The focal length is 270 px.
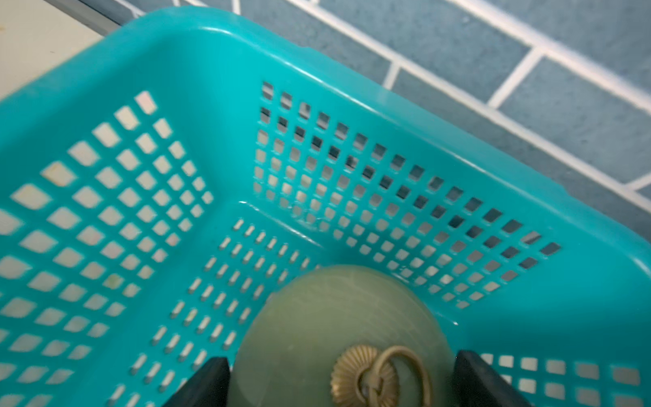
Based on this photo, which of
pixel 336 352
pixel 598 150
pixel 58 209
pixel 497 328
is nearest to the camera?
pixel 336 352

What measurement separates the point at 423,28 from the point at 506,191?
10.2cm

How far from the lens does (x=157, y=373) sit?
0.510 feet

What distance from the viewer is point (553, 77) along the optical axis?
14.1 cm

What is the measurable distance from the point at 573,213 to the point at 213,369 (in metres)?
0.157

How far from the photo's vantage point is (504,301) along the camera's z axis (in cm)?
16.4

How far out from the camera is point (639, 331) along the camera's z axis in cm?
11.8

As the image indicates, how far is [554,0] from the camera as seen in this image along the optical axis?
0.407ft

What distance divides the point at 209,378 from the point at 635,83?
0.212 metres

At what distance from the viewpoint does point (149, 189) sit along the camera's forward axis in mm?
138

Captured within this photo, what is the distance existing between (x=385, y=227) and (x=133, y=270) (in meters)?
0.143

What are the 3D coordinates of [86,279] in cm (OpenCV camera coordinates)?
(-10.8, 3.2, 12.5)

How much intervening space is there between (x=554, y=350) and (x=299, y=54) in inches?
7.74

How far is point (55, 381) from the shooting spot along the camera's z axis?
0.130 meters

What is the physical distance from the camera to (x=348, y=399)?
0.072 metres

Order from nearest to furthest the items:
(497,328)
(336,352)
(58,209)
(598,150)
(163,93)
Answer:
(336,352) < (58,209) < (163,93) < (598,150) < (497,328)

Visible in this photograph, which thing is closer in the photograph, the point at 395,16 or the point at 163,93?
the point at 163,93

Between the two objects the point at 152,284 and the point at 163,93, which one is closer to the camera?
the point at 163,93

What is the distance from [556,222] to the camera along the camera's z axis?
122mm

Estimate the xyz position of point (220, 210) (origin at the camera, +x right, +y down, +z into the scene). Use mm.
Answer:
(-74, 5, 196)

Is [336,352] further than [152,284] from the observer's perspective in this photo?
No

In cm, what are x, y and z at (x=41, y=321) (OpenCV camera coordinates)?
(-11.8, 4.6, 11.6)

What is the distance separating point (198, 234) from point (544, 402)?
219mm
